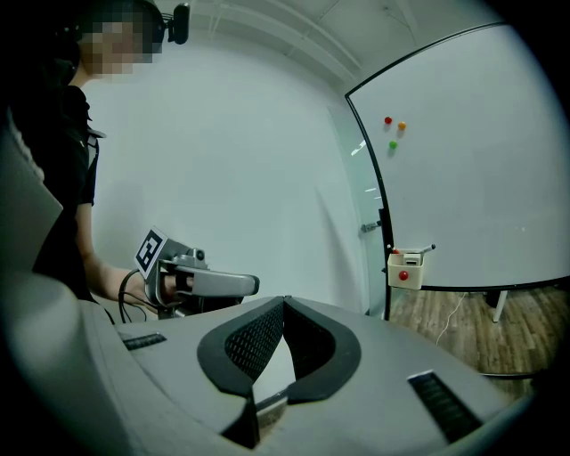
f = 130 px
[request] i need the depth for the surface at (218, 215)
Answer in mm. Format: JSON
[reply] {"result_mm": 552}
[request] Say whether the small cream box at (405, 271) sits closer to the lens than the surface at (191, 337) does. Format: JSON
[reply] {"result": false}
[request] What's the distance between the surface at (373, 256) and the surface at (218, 215)? Answer in mm. Format: JSON
[reply] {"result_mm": 1299}
